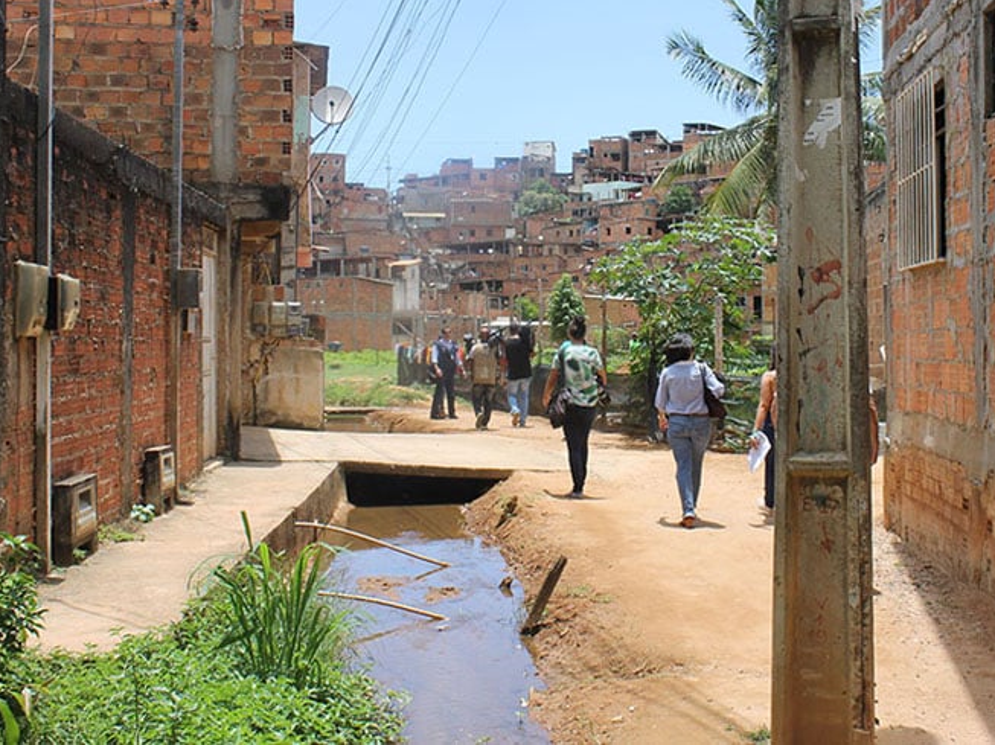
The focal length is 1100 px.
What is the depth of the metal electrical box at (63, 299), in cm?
659.8
